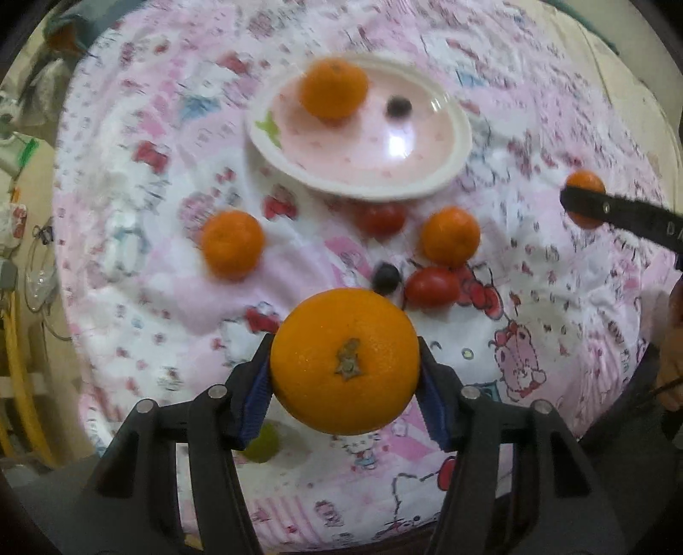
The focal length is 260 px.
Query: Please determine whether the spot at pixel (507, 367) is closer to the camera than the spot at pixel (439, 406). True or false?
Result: false
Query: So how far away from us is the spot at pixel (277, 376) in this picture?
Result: approx. 0.088 metres
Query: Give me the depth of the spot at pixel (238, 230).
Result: approx. 0.154 metres
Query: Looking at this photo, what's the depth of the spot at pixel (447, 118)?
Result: approx. 0.210 metres
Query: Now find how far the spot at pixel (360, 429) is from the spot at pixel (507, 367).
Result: approx. 0.146 metres
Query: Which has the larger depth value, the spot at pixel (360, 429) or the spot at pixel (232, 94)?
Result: the spot at pixel (232, 94)
